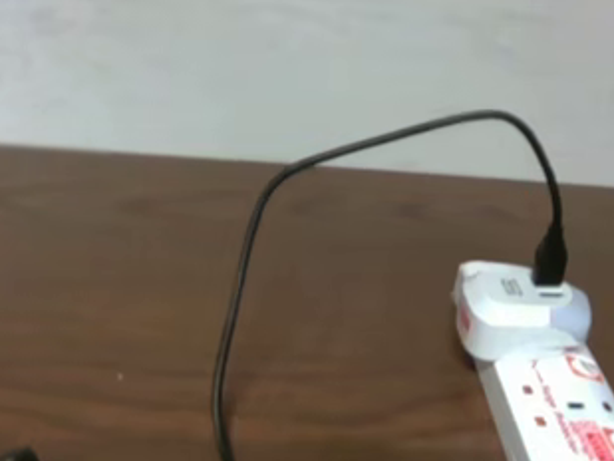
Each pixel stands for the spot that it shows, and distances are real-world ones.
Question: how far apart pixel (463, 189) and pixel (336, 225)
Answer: 0.15 metres.

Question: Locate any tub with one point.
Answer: Not in the image.

